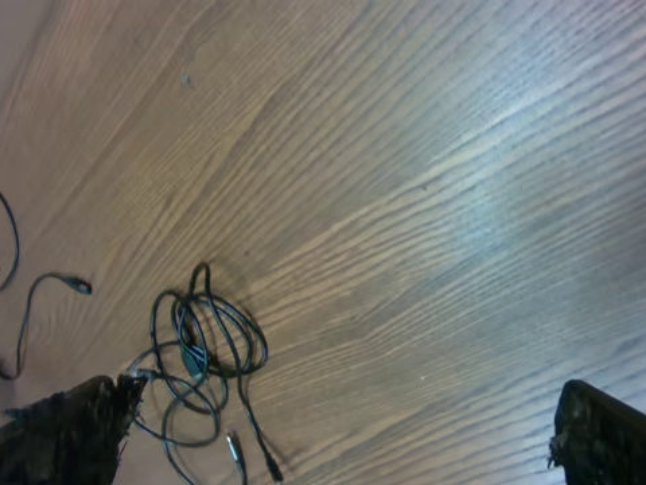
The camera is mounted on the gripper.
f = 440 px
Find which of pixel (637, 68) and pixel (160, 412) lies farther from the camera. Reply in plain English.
Pixel (160, 412) is further away.
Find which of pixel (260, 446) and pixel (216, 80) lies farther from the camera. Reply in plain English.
Pixel (260, 446) is further away.
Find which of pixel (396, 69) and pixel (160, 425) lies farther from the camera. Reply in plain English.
Pixel (160, 425) is further away.
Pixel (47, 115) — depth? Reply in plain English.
Roughly 53.1 cm.
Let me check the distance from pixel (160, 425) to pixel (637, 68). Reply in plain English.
About 58.0 cm, straight-line.
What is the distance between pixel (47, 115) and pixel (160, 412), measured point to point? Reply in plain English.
About 37.9 cm, straight-line.
